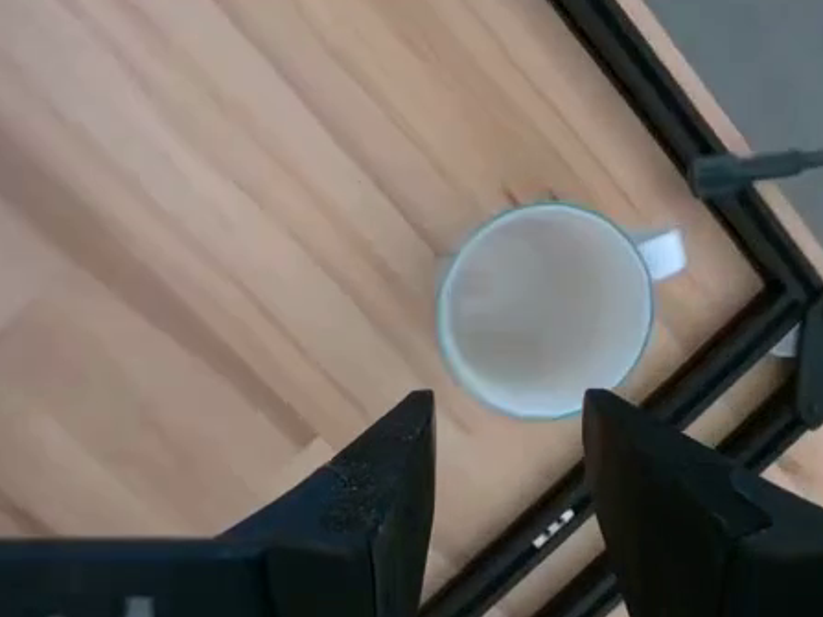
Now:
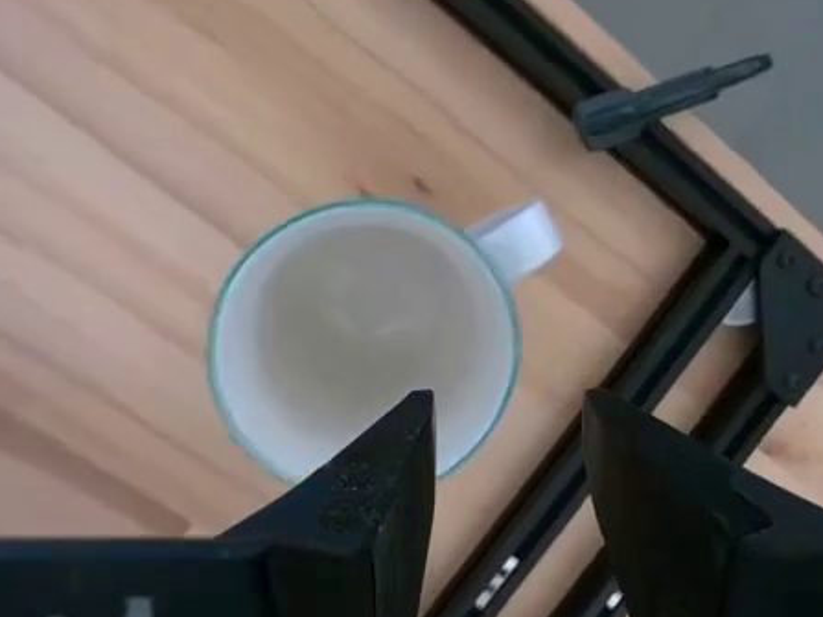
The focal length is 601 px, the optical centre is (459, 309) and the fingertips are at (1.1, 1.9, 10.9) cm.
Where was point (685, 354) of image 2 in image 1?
[734, 373]
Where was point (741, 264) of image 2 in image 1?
[792, 308]
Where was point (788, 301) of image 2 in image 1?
out of view
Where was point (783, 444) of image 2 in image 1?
[796, 464]
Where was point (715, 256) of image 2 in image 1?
[772, 299]
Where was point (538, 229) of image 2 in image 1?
[674, 249]
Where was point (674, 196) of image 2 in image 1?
[750, 245]
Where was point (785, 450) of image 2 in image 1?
[796, 468]
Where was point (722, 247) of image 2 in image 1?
[779, 292]
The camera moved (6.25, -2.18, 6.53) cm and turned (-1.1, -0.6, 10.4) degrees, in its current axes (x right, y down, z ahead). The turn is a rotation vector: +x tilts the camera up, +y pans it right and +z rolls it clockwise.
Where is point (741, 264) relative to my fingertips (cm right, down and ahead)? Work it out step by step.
Match in image 1: (792, 308)
Lens distortion: small
Corrected for the turn = (792, 308) rotated by (1.1, 0.6, -10.4) degrees = (794, 235)
Parallax in x = 794 - 741 = 53 px
Pixels from centre = 794 - 459 = 335 px
Depth = (focal length × move right - pixels from centre × move ahead) / parallax = (601 × 6.25 - 335 × 6.53) / 53 = (3756.25 - 2187.55) / 53 = 1568.7 / 53 = 29.6 cm
Right of the camera = (x - centre x) × depth / focal length = (741 - 459) × 29.6 / 601 = 13.9 cm
Down from the camera = (y - centre y) × depth / focal length = (264 - 309) × 29.6 / 601 = -2.2 cm
From the fingertips = (right, down, depth) - fingertips = (13.9, -2.2, 29.6) - (1.1, 1.9, 10.9) = (12.8, -4.1, 18.7) cm
Between the fingers? no
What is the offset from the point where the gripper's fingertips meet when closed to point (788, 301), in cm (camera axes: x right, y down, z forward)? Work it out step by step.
Match in image 1: out of view, so can't triangulate
Depth ≈ 28.5 cm
Right of the camera ≈ 15.8 cm
Down from the camera ≈ -0.4 cm
From the fingertips = (right, down, depth) - fingertips = (15.8, -0.4, 28.5) - (1.1, 1.9, 10.9) = (14.7, -2.3, 17.6) cm
Between the fingers? no
